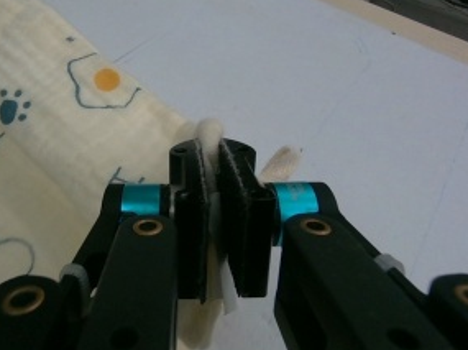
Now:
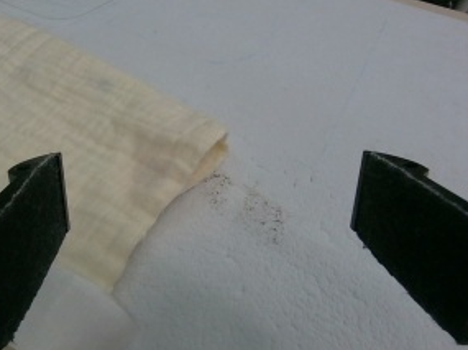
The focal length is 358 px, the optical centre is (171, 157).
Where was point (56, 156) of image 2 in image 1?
on the gripper
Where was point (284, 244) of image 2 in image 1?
out of view
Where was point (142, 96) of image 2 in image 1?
hidden
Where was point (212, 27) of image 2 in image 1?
[245, 106]
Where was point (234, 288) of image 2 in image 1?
out of view
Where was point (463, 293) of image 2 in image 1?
on the gripper
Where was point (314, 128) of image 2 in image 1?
hidden
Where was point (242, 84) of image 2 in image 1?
hidden
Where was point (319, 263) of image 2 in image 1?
out of view
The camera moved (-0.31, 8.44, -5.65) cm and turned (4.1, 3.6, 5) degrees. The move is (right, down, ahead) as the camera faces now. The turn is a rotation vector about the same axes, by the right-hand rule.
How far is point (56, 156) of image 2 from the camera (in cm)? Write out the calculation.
Match in image 1: it moves with the camera, so can't triangulate
Depth by eye ≈ 9.9 cm
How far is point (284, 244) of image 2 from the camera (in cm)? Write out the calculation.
Match in image 1: out of view, so can't triangulate
Depth by eye ≈ 15.7 cm
